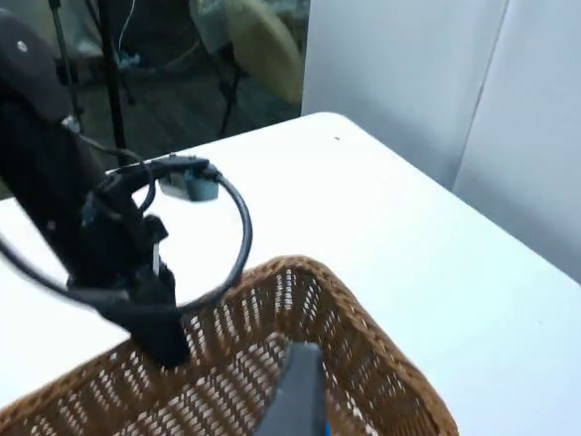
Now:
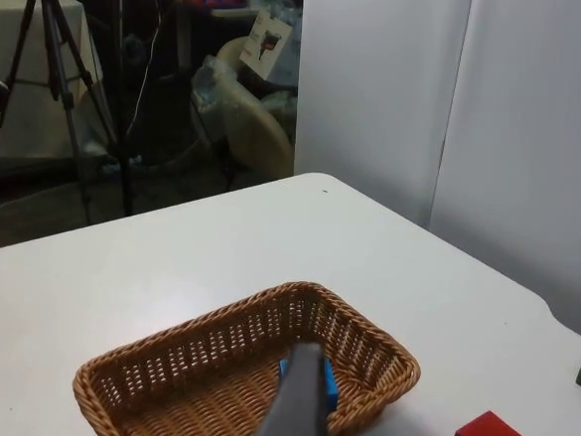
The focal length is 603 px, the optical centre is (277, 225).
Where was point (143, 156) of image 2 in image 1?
[141, 56]
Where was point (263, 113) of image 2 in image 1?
[271, 17]
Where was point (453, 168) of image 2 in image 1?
[490, 120]
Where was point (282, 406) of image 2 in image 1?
on the gripper
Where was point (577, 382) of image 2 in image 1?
out of view
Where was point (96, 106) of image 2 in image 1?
[87, 2]
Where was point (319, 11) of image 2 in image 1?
out of view
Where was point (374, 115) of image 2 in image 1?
[399, 46]
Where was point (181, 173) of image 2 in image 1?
[182, 76]
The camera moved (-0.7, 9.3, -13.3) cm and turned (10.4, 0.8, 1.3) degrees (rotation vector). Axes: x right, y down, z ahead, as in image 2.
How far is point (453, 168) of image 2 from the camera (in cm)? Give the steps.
Same point in image 1: (490, 120)
Lens distortion: small
Without the rotation = (490, 120) rotated by (-10.4, -0.8, -1.3) degrees = (476, 226)
Disparity in y = 226 - 168 = 58 px
Pixels from centre = 226 - 225 = 1 px
Depth = (focal length × move down - pixels from centre × move ahead) / disparity = (603 × 9.3 - 1 × (-13.3)) / 58 = (5607.9 - (-13.3)) / 58 = 5621.2 / 58 = 96.9 cm
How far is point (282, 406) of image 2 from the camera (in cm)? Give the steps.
Same point in image 1: it moves with the camera, so can't triangulate
Depth by eye ≈ 9.1 cm
